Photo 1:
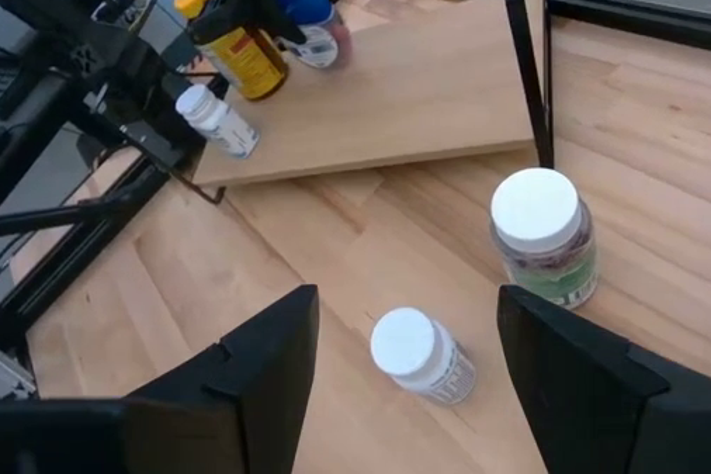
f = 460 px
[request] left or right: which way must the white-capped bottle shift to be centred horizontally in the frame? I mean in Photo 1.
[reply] Right
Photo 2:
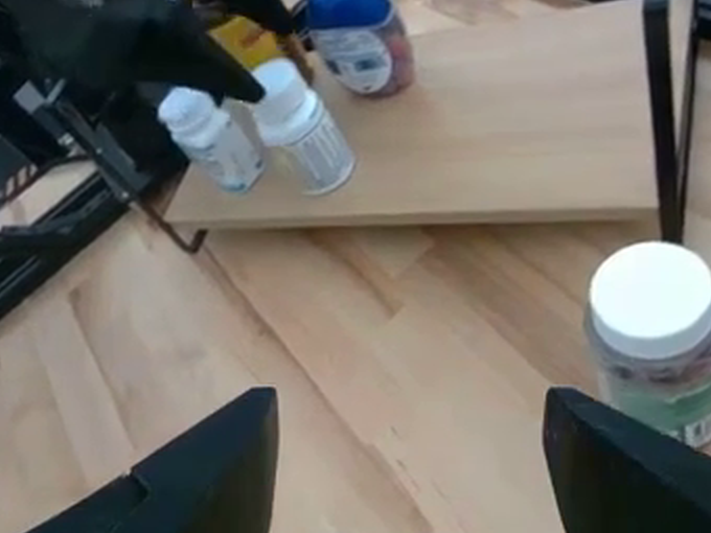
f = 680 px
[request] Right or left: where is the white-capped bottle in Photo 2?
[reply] Left
